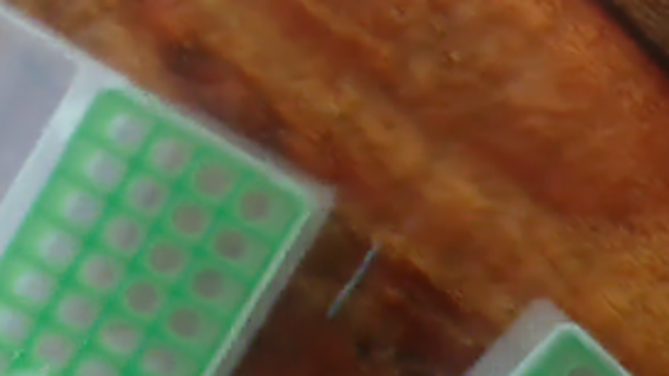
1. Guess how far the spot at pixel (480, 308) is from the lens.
523 mm
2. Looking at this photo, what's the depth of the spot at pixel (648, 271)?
514 mm
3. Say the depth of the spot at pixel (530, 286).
520 mm
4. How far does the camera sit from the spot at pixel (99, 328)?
405 mm
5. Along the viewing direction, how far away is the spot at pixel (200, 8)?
536 mm
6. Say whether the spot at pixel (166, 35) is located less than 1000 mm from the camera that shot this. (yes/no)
yes
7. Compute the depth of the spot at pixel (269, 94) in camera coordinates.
533 mm
